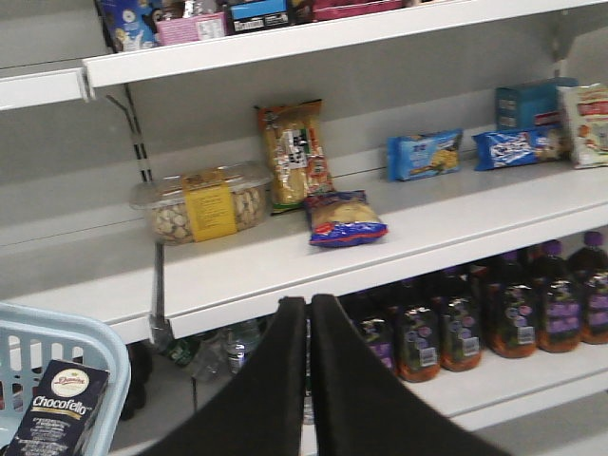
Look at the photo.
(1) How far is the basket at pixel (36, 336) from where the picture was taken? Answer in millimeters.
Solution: 387 mm or so.
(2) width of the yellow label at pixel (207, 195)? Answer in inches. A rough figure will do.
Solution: 3 in, roughly.
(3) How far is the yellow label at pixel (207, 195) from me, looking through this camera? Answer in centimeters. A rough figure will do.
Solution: It's about 75 cm away.
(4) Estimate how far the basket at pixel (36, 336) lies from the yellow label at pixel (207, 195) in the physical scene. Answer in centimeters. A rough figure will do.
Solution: It comes to 39 cm.
